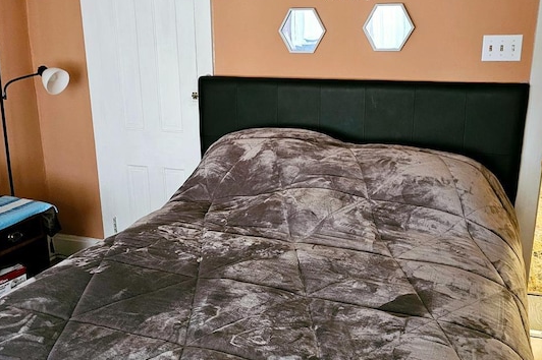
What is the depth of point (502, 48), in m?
2.580
